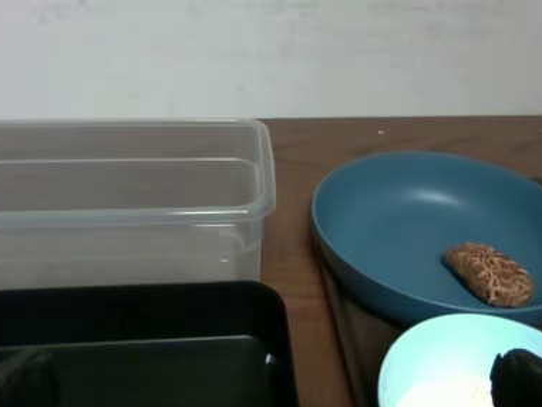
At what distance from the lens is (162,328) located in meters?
0.290

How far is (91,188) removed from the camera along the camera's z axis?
1.270 feet

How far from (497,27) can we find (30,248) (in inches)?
22.64

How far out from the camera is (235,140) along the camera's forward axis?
0.365 meters

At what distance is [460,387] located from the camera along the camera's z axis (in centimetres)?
25.4

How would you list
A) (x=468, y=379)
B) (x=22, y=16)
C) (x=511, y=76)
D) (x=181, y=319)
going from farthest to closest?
(x=511, y=76), (x=22, y=16), (x=181, y=319), (x=468, y=379)

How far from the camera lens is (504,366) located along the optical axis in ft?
0.301

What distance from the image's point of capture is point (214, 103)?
0.594 meters

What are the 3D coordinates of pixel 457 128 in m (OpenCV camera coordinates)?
(0.242, -0.097, 0.597)

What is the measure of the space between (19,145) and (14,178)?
1.14 inches

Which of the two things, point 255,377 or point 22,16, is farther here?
point 22,16

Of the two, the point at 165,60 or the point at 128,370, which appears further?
the point at 165,60

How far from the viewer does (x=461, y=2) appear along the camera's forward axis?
554mm

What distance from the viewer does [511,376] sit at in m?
0.089

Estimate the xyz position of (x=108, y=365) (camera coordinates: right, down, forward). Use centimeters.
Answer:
(-9.8, 9.7, 27.8)

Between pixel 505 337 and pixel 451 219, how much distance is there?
167mm

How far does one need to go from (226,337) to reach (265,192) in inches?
3.85

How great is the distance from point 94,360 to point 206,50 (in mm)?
396

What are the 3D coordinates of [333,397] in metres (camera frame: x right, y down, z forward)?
(0.036, 0.112, 0.262)

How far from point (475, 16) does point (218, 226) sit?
47.3 cm

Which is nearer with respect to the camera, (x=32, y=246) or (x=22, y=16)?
(x=32, y=246)

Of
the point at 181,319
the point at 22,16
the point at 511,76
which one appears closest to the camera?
the point at 181,319

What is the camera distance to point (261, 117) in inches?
23.99
